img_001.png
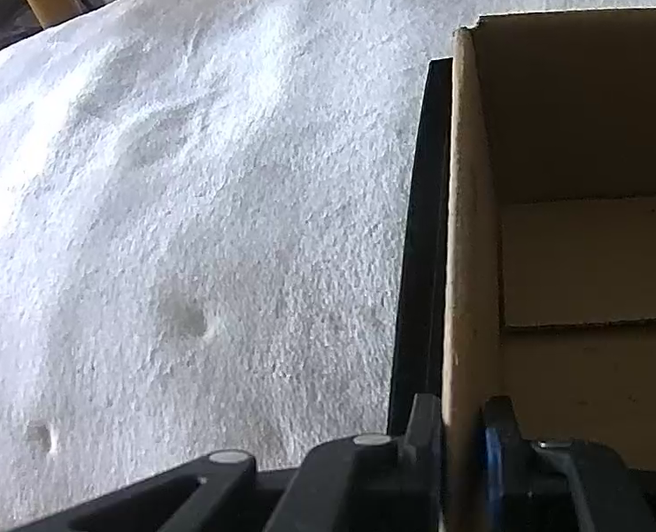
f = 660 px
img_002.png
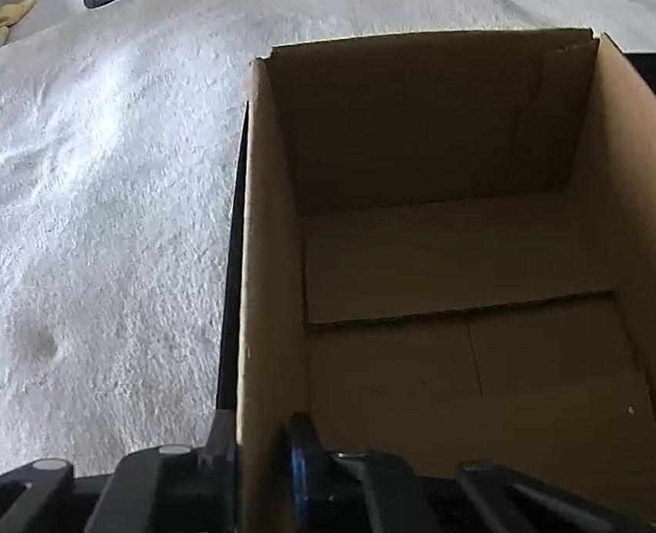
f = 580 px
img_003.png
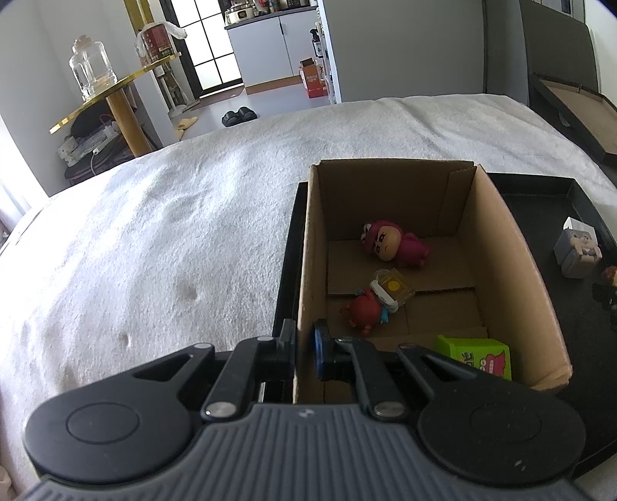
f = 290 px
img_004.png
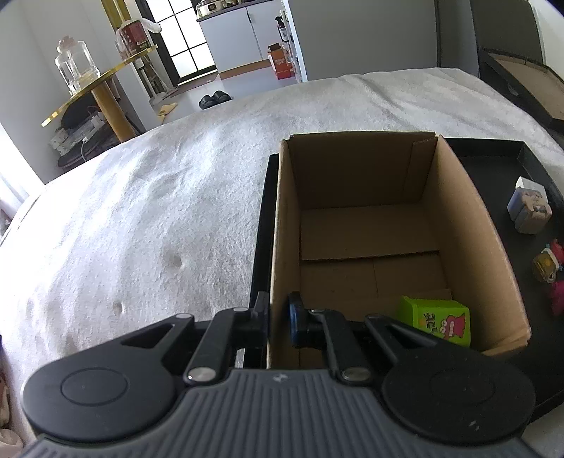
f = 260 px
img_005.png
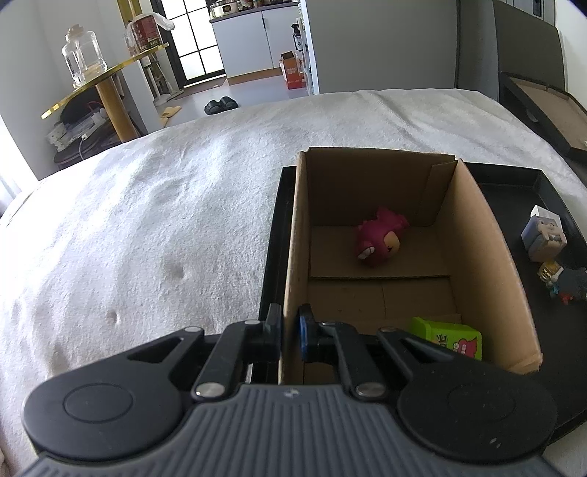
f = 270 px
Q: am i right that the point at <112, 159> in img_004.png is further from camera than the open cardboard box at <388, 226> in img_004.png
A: yes
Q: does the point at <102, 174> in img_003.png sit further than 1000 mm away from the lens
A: no
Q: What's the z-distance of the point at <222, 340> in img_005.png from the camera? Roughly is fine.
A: Somewhere near 83 mm.
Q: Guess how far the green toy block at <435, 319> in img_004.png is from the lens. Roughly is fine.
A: I'd say 126 mm.
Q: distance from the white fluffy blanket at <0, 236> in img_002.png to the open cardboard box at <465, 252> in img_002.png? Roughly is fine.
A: Around 285 mm.
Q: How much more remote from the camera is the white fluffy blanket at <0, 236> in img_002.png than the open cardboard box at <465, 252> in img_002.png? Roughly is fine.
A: 92 mm more distance.
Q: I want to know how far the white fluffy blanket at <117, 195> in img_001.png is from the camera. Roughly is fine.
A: That's 395 mm.
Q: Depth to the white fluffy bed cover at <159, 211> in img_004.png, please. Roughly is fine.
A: I'd estimate 357 mm.
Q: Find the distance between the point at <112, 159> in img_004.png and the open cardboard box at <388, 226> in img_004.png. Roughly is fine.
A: Just about 683 mm.
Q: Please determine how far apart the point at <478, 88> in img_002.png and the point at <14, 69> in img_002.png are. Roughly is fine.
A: I get 524 mm.
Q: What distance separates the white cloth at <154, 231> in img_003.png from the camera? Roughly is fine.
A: I'd estimate 378 mm.
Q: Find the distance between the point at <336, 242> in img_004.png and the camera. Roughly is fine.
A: Looks like 224 mm.
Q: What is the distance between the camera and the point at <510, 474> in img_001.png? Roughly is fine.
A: 93 mm or so.
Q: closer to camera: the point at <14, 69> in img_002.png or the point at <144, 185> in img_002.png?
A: It looks like the point at <144, 185> in img_002.png is nearer.
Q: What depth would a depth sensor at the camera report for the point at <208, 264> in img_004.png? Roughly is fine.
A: Depth: 266 mm.
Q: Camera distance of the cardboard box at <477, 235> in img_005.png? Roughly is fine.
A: I'd say 165 mm.
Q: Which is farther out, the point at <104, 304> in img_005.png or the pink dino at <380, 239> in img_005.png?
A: Farther: the point at <104, 304> in img_005.png
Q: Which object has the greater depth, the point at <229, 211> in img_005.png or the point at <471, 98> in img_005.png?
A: The more distant is the point at <471, 98> in img_005.png.
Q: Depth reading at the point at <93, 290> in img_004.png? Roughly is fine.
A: It's roughly 294 mm from the lens.
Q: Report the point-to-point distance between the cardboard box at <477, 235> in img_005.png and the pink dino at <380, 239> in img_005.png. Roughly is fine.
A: Approximately 81 mm.
